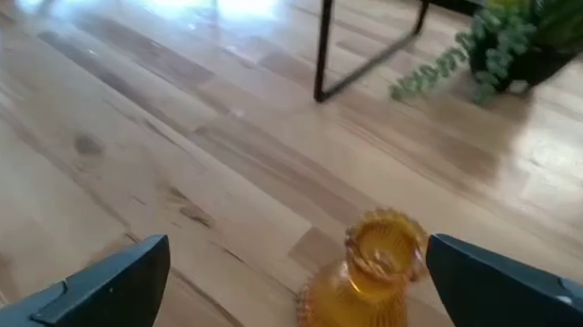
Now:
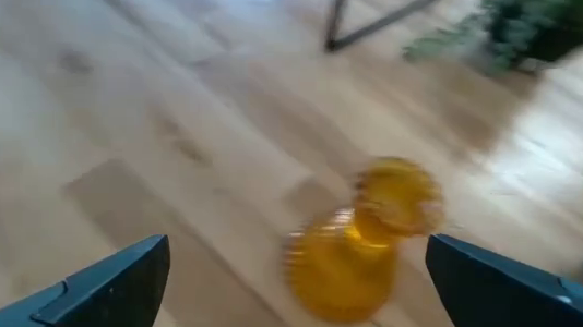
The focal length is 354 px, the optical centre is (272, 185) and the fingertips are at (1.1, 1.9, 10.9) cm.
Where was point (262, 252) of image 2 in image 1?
[274, 308]
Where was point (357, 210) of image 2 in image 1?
[350, 267]
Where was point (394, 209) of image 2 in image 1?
[389, 259]
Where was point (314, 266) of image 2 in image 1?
[325, 319]
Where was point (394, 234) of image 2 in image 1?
[390, 286]
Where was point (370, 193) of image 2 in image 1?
[358, 249]
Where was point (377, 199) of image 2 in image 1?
[366, 254]
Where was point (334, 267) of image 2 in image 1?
[344, 318]
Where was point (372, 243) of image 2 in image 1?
[375, 293]
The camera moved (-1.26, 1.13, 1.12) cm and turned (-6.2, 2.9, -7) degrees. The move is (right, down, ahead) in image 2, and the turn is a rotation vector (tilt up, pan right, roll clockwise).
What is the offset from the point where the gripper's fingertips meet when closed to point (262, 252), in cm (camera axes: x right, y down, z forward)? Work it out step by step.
Match in image 1: (274, 308)
Lens distortion: small
With the camera's turn undone = (274, 308) rotated by (6.2, -2.9, 7) degrees = (244, 265)
Shift in x = 244 - 262 = -18 px
Pixels from centre = 244 - 272 = -28 px
Depth = (focal length × move right - pixels from centre × move ahead) / shift = (354 × (-1.26) - (-28) × 1.12) / (-18) = (-446.04 - (-31.36)) / (-18) = -414.68 / (-18) = 23.0 cm
Right of the camera = (x - centre x) × depth / focal length = (262 - 272) × 23.0 / 354 = -0.6 cm
Down from the camera = (y - centre y) × depth / focal length = (252 - 185) × 23.0 / 354 = 4.4 cm
From the fingertips = (right, down, depth) - fingertips = (-0.6, 4.4, 23.0) - (1.1, 1.9, 10.9) = (-1.7, 2.5, 12.1) cm
Between the fingers? no
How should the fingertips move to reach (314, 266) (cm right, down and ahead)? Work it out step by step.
Match in image 1: (325, 319)
Lens distortion: small
With the camera's turn undone = (325, 319) rotated by (6.2, -2.9, 7) degrees = (292, 280)
Shift in x = 292 - 314 = -22 px
Pixels from centre = 292 - 272 = 20 px
Depth = (focal length × move right - pixels from centre × move ahead) / shift = (354 × (-1.26) - 20 × 1.12) / (-22) = (-446.04 - 22.4) / (-22) = -468.44 / (-22) = 21.3 cm
Right of the camera = (x - centre x) × depth / focal length = (314 - 272) × 21.3 / 354 = 2.5 cm
Down from the camera = (y - centre y) × depth / focal length = (266 - 185) × 21.3 / 354 = 4.9 cm
From the fingertips = (right, down, depth) - fingertips = (2.5, 4.9, 21.3) - (1.1, 1.9, 10.9) = (1.4, 3.0, 10.4) cm
Between the fingers? no
